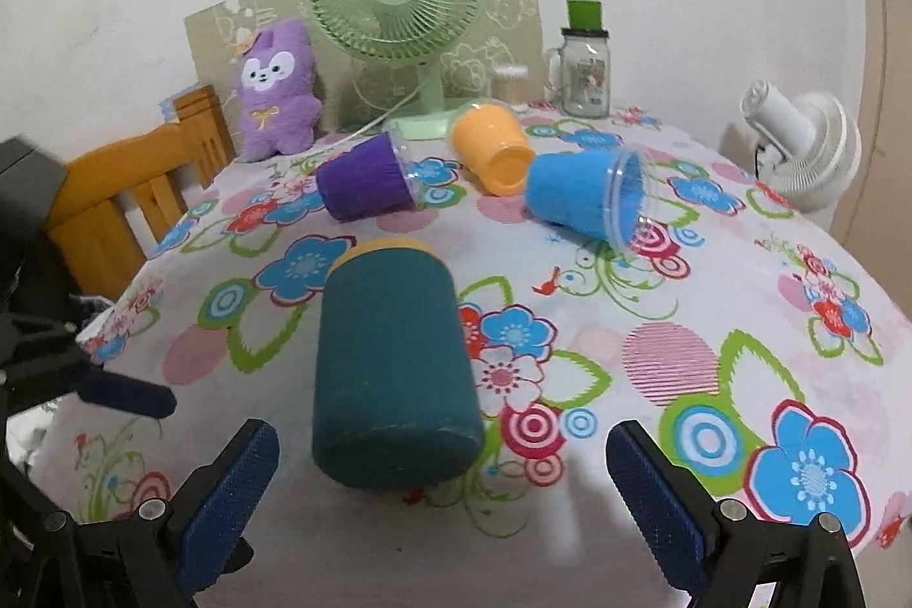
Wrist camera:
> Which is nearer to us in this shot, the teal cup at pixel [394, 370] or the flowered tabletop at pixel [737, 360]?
teal cup
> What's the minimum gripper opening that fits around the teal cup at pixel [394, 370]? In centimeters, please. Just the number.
6
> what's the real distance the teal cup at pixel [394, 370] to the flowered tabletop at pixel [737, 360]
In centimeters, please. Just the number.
19
